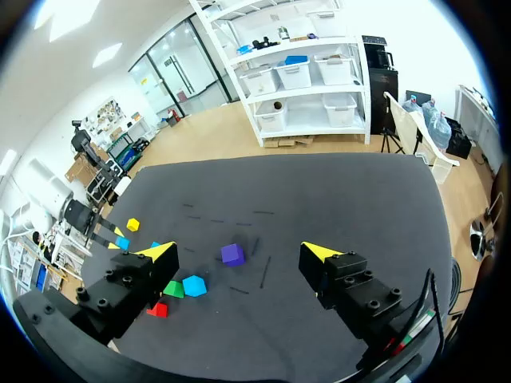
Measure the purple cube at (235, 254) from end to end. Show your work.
Actual size: about 3.5 cm
Endpoints: (222, 257), (243, 253)
Size in pixels = sqrt((243 - 222)^2 + (257 - 253)^2) = 21 px
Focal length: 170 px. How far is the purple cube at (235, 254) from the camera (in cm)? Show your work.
Distance from the camera = focal length * actual size / size in pixels = 170 * 3.5 / 21 = 28.3 cm
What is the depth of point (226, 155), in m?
2.009
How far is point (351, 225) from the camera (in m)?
0.243
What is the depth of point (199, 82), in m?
3.486
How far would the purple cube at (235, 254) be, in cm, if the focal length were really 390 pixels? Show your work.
Distance from the camera = focal length * actual size / size in pixels = 390 * 3.5 / 21 = 65.0 cm
